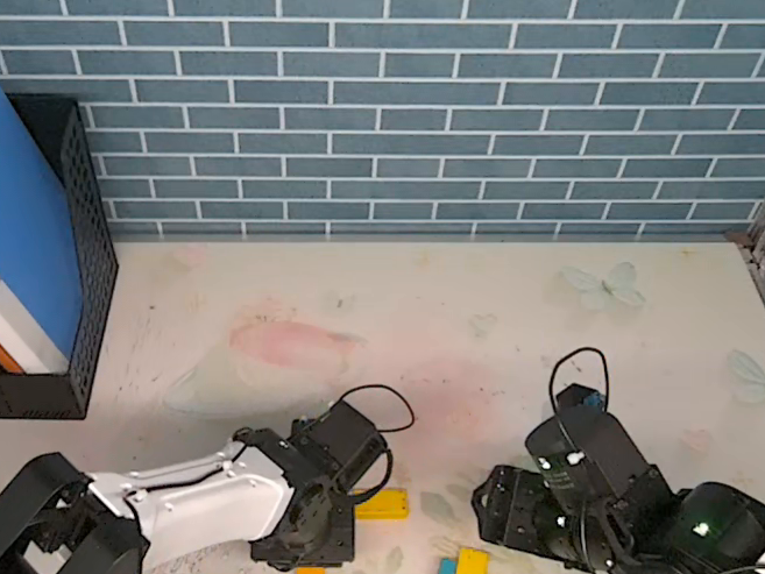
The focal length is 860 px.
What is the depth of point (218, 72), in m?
1.06
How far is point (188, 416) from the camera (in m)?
1.06
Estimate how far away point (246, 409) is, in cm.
108.1
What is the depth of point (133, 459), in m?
1.01
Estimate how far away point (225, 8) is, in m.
1.00
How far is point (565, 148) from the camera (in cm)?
115.1
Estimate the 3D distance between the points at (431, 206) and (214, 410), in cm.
43.8
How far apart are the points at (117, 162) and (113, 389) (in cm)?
31.7
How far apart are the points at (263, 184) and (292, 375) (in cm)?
28.5
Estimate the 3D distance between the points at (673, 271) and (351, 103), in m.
0.53
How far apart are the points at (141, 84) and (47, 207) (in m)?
0.20
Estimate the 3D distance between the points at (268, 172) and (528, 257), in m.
0.39
